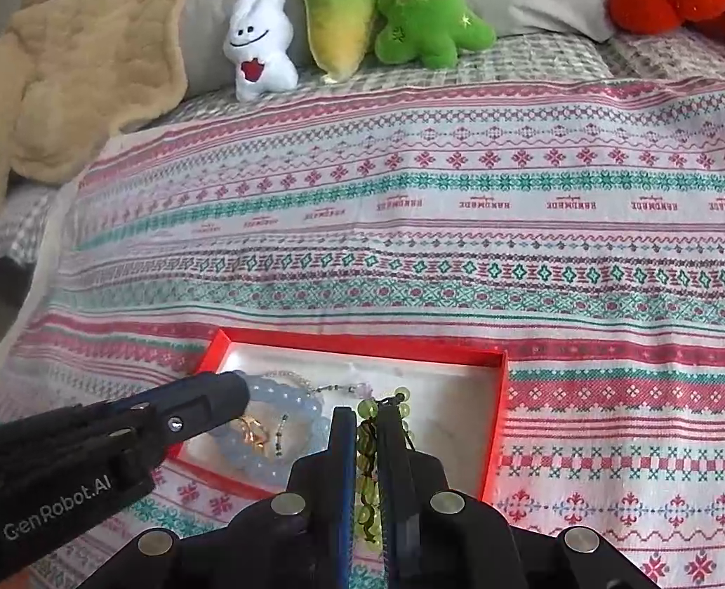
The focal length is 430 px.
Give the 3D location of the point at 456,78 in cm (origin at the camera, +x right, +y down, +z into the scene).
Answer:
(11.4, -26.4, 47.5)

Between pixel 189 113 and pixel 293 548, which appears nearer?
pixel 293 548

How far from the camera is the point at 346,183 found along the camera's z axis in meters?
0.398

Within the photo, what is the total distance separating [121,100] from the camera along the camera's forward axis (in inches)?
28.10

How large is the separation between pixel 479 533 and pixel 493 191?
1.031 ft

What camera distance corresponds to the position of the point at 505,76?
17.73 inches

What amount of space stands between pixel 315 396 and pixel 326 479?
14.9 cm

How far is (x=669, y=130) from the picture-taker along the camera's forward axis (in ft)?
0.991

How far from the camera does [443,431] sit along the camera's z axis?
0.667ft

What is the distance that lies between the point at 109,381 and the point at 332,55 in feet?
1.668

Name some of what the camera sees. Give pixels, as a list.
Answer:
- green bead bracelet [370,476]

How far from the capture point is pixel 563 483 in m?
0.194

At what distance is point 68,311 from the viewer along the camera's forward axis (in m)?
0.422

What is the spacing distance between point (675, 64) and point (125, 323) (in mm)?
727

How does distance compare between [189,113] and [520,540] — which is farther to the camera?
[189,113]

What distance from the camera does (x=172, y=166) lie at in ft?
1.673

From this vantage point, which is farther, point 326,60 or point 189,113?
point 189,113

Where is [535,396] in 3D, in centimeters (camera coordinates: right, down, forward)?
(10.0, 5.9, 23.3)
